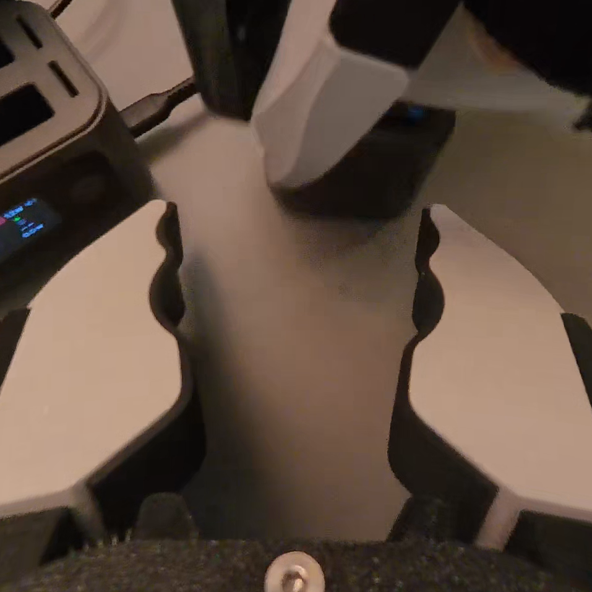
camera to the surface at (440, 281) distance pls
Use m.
0.097

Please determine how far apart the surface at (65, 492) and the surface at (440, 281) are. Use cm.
7.0

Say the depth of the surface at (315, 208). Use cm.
15.8

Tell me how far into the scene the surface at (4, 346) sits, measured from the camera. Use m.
0.082

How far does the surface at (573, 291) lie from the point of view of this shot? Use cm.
15.6

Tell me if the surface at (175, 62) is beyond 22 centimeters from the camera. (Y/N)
N

